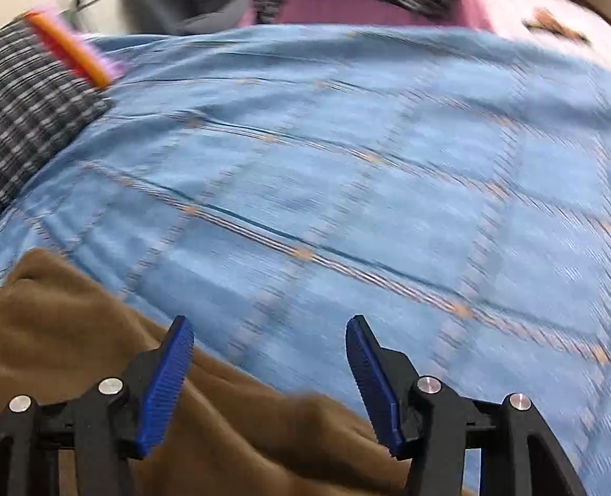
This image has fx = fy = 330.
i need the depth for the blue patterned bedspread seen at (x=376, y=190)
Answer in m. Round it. 0.28 metres.
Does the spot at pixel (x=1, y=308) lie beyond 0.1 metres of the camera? Yes.
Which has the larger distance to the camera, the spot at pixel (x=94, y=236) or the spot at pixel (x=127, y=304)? The spot at pixel (x=94, y=236).
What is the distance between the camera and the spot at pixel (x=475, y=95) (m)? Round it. 0.33 metres.
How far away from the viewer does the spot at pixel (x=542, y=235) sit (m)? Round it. 0.22 metres.
